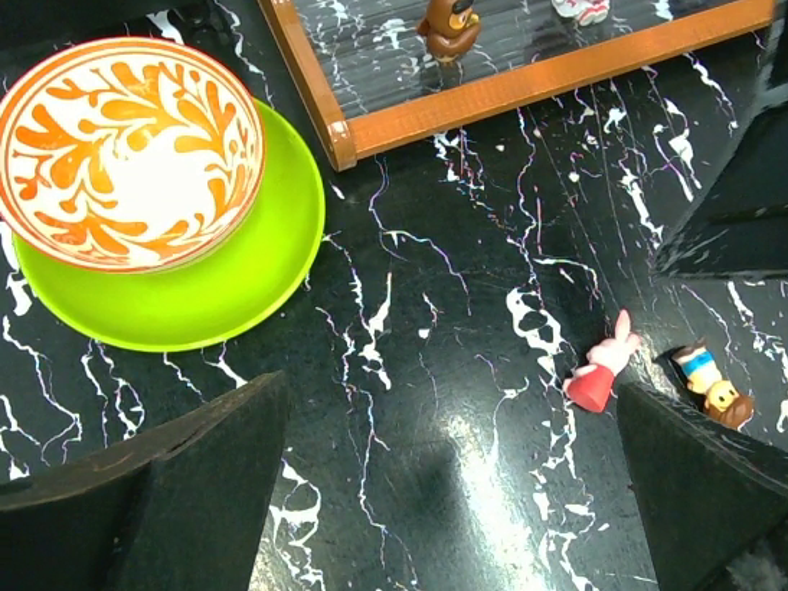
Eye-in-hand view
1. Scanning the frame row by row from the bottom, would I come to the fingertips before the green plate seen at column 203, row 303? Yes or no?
Yes
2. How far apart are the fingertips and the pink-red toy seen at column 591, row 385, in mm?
Around 162mm
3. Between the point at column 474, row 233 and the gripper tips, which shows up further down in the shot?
The gripper tips
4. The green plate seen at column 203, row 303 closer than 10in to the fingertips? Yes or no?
Yes
